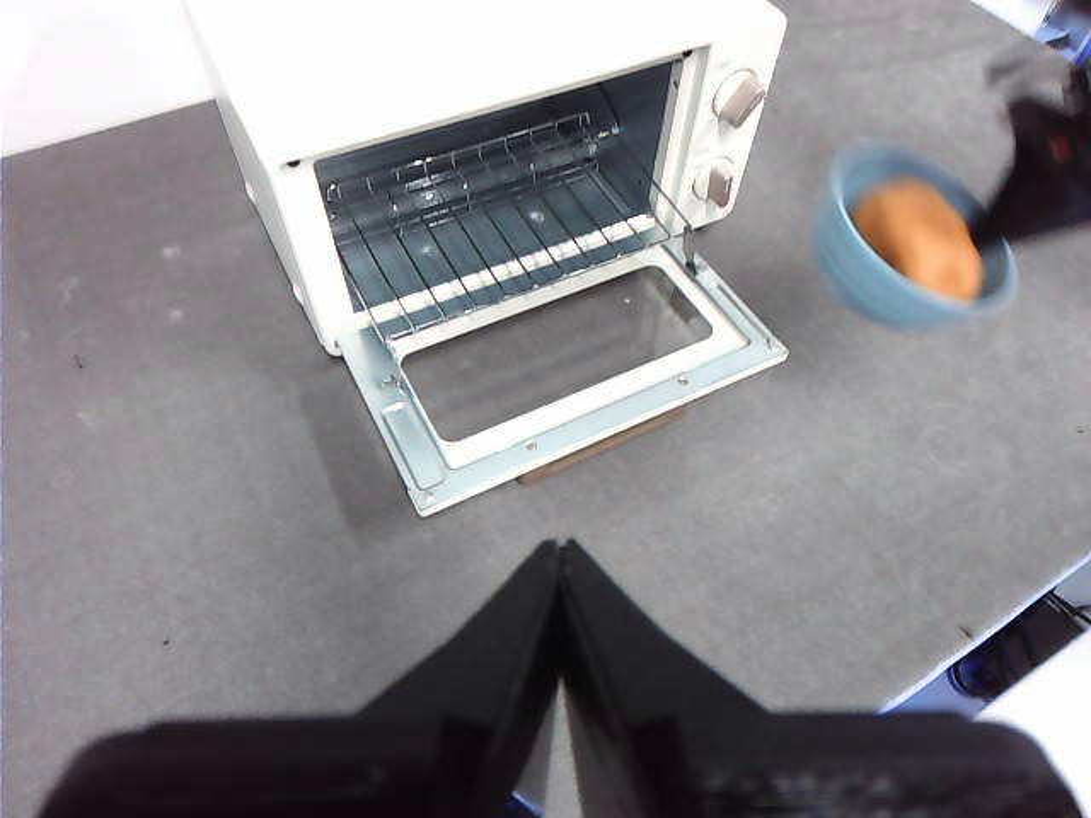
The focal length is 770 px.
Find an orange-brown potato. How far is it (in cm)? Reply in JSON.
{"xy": [911, 225], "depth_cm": 44.2}
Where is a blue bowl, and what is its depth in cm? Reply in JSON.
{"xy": [865, 282], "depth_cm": 43.9}
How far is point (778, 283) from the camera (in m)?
0.663
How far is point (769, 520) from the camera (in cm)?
53.8
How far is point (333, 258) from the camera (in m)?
0.498
